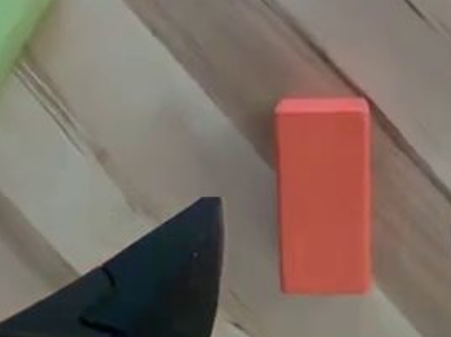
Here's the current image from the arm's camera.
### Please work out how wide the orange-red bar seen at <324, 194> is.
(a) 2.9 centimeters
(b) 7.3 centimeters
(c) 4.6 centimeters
a

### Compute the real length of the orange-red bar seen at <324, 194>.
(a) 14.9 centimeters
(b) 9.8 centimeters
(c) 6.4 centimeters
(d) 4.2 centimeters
c

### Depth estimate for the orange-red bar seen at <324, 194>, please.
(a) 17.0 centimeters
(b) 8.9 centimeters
a

